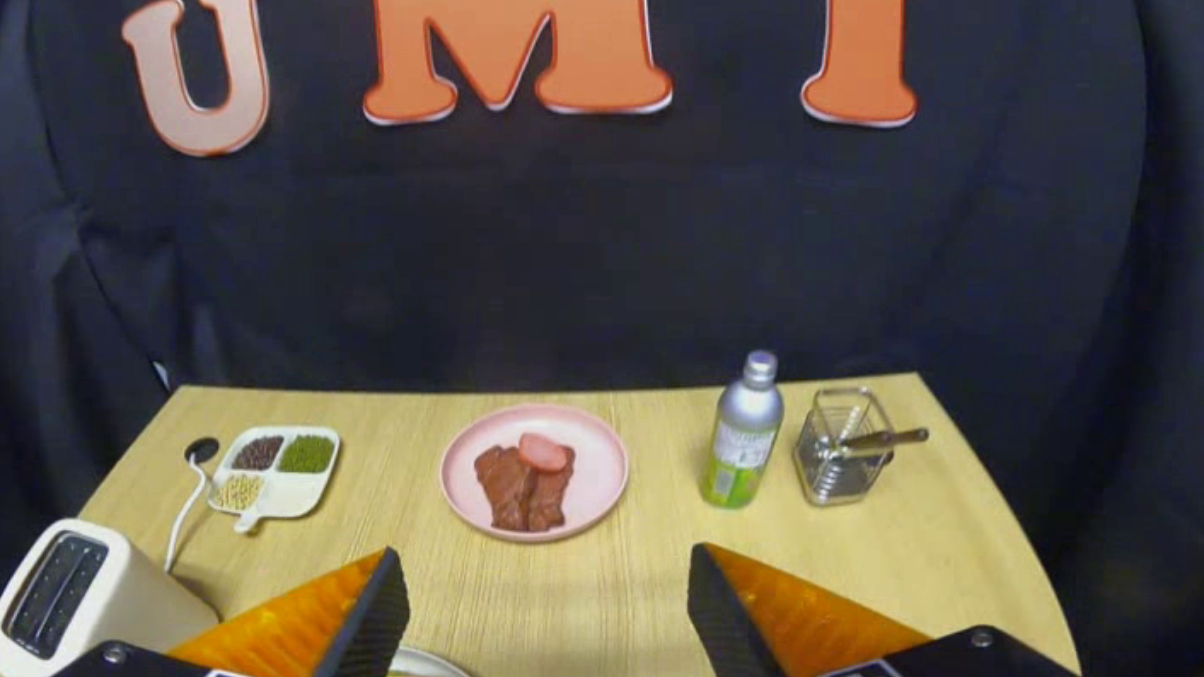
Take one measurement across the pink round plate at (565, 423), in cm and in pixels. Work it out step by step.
Real size ≈ 21.4 cm
Edge pixels: (440, 473), (626, 473)
Size in pixels = 626 − 440 = 186 px
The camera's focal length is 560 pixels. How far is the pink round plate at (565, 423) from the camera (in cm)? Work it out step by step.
Distance = focal length × real size / size in pixels = 560 × 21.4 / 186 = 64.4 cm
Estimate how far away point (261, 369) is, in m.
0.948
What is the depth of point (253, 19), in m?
0.565
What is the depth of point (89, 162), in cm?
70.9
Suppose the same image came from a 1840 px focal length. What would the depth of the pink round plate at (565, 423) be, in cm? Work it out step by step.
Distance = focal length × real size / size in pixels = 1840 × 21.4 / 186 = 211.7 cm
